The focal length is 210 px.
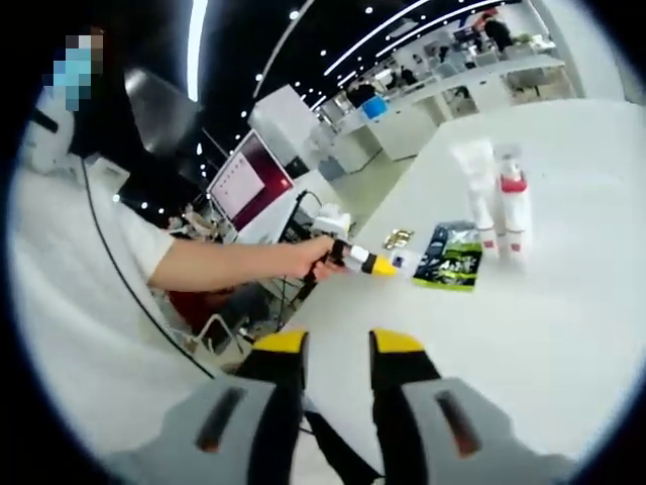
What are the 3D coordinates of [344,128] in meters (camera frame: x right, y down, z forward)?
(0.164, -2.046, 3.623)

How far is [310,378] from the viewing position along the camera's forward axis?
0.332 metres

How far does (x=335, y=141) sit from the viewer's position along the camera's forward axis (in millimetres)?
3870

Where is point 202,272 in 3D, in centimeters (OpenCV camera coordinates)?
(-23.4, 6.1, 31.4)

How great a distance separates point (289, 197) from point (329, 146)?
12.589 ft

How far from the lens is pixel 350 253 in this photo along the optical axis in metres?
0.379

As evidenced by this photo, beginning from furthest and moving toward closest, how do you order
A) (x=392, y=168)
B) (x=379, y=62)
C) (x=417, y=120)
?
(x=379, y=62)
(x=392, y=168)
(x=417, y=120)

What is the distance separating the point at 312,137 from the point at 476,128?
4.162 m

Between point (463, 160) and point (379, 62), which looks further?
point (379, 62)

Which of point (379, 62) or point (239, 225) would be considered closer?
point (239, 225)

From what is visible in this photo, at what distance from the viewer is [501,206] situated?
20.7 cm

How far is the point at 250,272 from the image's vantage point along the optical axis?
1.167 ft

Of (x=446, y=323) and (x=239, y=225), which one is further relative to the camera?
(x=239, y=225)

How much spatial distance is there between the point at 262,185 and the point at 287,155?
4.569 meters

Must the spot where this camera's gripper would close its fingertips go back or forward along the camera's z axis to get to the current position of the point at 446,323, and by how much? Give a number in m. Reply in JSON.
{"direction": "forward", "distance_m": 0.132}

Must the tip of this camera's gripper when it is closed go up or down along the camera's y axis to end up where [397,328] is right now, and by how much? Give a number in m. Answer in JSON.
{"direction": "down", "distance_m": 0.094}

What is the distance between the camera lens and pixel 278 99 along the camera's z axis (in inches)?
161.37

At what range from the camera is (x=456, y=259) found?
0.325m

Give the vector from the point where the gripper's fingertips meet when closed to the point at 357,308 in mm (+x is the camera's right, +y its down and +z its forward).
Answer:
(32, 87, 275)

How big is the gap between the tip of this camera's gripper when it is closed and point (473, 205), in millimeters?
219

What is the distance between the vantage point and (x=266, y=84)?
12.264 ft

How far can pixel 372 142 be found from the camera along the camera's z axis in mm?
4051

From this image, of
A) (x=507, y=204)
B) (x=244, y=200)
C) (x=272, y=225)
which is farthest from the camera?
(x=244, y=200)

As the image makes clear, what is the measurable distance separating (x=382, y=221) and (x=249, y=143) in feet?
1.552

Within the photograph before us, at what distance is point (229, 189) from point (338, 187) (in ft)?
11.575

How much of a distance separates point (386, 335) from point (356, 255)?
277mm

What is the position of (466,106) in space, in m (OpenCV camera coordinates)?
(2.596, -2.594, 2.999)
